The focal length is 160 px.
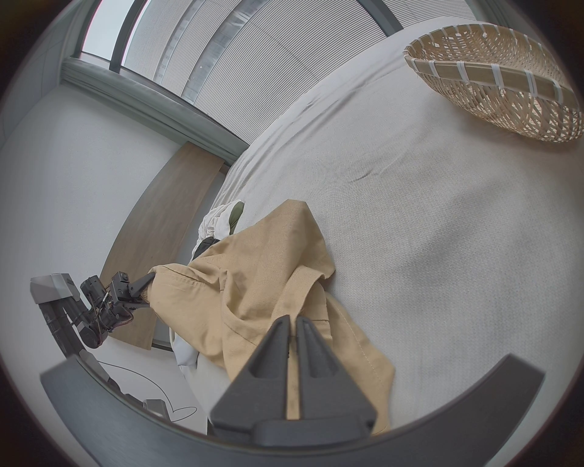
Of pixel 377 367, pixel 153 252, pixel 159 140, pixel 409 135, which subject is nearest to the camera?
pixel 377 367

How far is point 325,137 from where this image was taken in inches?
11.67

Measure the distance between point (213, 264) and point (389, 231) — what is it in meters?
0.24

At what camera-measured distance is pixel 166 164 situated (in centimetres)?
93.3

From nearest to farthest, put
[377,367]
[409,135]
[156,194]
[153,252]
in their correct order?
[377,367], [409,135], [153,252], [156,194]

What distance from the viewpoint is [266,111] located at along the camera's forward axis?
0.99 metres

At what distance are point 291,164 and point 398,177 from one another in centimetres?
26.5

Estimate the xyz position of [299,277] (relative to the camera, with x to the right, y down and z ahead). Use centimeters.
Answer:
(0.6, 3.3, 11.7)

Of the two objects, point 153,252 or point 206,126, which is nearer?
point 153,252

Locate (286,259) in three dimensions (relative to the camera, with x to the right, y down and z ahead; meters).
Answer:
(-0.004, 0.021, 0.128)

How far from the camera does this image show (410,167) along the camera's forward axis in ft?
0.44

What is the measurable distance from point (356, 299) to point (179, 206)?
1173 millimetres

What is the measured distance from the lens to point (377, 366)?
8.2 centimetres

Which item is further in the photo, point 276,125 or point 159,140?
point 159,140

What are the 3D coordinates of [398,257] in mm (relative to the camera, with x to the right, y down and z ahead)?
(90, 20, 118)

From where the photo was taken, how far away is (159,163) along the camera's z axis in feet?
3.10

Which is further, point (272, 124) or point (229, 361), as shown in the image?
point (272, 124)

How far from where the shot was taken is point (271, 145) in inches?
22.22

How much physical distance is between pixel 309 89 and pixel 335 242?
1.04 metres

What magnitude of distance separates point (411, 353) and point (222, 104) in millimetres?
1521

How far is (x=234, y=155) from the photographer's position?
4.081 ft

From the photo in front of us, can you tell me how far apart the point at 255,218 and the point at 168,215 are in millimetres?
867

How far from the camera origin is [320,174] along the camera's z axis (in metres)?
0.25
